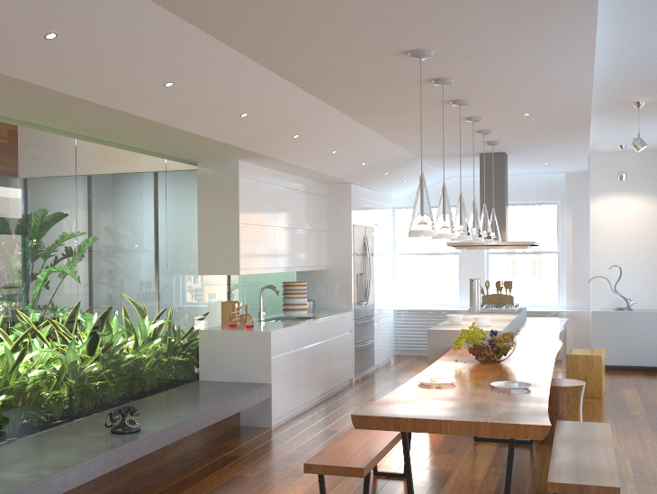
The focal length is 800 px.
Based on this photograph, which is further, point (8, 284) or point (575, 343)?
point (575, 343)

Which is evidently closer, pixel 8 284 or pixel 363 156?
pixel 8 284

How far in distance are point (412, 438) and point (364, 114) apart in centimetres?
255

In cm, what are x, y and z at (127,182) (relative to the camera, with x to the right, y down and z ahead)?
(-148, -47, 587)

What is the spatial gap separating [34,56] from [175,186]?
3077mm

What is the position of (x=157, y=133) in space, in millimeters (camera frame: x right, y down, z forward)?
(-1149, -756, 5349)

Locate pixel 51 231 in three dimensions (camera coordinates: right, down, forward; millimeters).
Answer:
(-1746, -99, 5020)

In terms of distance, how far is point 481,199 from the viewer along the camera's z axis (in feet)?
28.2

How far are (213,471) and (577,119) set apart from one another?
3951 millimetres

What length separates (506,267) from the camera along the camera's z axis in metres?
11.2

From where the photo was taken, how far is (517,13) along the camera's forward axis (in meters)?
3.65

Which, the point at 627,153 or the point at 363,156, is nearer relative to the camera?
the point at 363,156

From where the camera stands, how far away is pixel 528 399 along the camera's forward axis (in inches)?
158

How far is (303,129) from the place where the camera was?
618 cm

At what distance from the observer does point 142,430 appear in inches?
193

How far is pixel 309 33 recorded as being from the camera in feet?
12.9

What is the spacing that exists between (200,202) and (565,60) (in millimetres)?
3472

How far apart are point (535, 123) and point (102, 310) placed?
379 cm

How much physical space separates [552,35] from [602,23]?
2.05 feet

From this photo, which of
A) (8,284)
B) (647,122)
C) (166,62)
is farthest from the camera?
(647,122)

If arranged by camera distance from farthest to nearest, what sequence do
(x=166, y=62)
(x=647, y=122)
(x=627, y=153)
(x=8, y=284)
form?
(x=627, y=153)
(x=647, y=122)
(x=8, y=284)
(x=166, y=62)

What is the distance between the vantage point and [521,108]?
601 centimetres

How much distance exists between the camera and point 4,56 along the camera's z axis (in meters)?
3.42
